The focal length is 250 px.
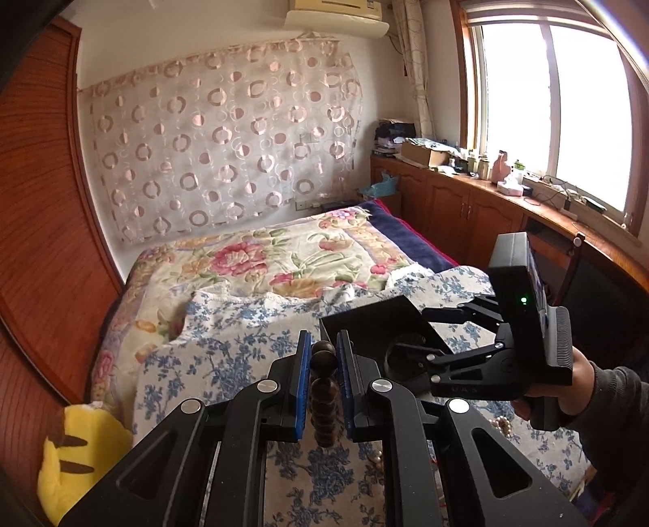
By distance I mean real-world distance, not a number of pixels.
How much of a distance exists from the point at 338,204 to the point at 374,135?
755mm

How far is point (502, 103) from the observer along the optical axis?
1159mm

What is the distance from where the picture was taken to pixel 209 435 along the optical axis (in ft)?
0.190

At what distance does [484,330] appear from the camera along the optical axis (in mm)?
343

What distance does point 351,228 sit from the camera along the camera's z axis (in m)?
1.318

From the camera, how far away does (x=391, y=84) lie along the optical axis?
69.65 inches

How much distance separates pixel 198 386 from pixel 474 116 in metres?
2.265

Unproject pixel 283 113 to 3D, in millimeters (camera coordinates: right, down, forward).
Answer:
(-323, -1287, 1653)

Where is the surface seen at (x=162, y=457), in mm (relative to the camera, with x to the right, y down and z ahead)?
(-45, 51, 45)

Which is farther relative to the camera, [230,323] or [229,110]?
[229,110]

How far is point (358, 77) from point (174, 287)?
7.039 feet

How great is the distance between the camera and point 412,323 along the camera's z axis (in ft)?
1.077

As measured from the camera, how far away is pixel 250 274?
1.015 meters

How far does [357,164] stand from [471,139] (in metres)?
1.057

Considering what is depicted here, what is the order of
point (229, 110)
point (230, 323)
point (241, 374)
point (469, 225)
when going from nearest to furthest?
1. point (241, 374)
2. point (230, 323)
3. point (469, 225)
4. point (229, 110)

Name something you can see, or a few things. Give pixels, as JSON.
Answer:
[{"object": "yellow plush toy", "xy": [77, 454]}, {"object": "brown wooden bead bracelet", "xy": [323, 389]}]

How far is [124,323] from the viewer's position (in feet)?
2.199

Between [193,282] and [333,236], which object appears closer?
[193,282]
